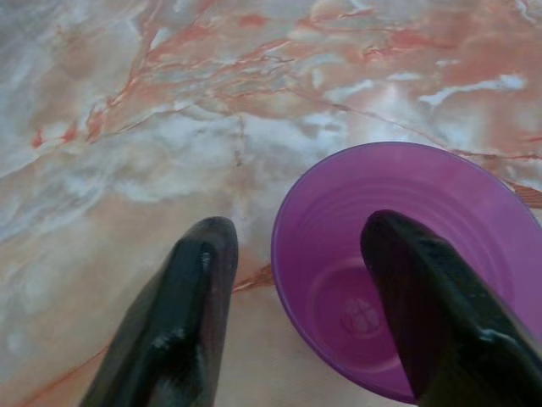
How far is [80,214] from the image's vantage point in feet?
0.688

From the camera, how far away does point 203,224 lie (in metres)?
0.092

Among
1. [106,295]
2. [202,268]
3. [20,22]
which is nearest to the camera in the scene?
[202,268]

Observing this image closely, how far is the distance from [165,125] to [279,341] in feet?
0.538

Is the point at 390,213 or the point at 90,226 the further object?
the point at 90,226

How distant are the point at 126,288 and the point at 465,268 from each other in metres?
0.166

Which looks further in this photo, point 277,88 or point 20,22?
point 20,22

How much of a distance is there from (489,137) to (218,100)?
0.588 feet

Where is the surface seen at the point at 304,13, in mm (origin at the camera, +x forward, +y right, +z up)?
(290, 26, 164)

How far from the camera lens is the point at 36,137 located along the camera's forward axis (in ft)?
0.820

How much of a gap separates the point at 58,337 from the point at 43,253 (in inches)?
2.08

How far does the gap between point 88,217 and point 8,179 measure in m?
0.078

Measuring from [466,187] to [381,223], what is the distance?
0.148ft

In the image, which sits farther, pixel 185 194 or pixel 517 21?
pixel 517 21

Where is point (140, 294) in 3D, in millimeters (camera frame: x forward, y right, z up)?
(67, -26, -18)

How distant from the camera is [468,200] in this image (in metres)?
0.119

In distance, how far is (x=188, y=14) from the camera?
30.8 centimetres

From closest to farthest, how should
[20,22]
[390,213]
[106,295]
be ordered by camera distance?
[390,213]
[106,295]
[20,22]

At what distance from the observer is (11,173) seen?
0.235 m

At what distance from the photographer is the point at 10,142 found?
251mm

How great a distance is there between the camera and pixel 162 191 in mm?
211

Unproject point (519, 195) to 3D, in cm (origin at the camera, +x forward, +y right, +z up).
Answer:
(18.6, 13.5, 0.5)

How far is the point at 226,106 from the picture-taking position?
242 mm
